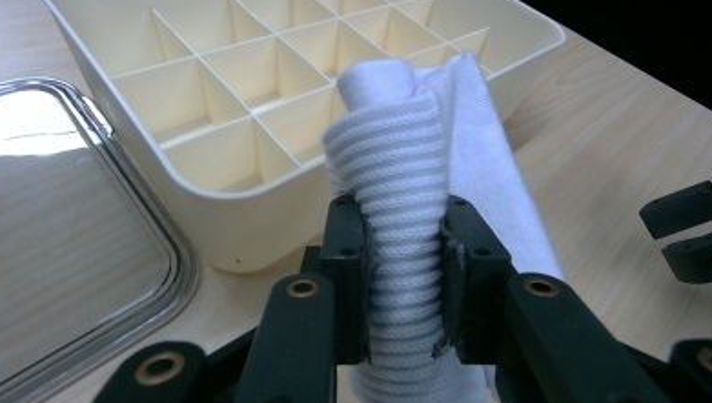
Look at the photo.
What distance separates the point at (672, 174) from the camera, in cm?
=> 33.5 cm
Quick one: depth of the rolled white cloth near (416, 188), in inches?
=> 3.7 in
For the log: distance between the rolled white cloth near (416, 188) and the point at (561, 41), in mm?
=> 253 mm
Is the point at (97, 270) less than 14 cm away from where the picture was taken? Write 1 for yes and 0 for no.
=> 0
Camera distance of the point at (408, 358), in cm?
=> 9.0 cm
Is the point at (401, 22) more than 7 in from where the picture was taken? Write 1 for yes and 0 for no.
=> 1
